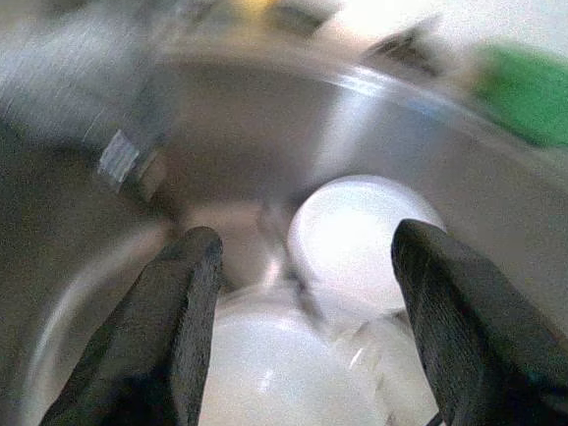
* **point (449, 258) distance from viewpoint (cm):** 7.8
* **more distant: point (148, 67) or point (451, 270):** point (148, 67)
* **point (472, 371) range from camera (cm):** 6.4
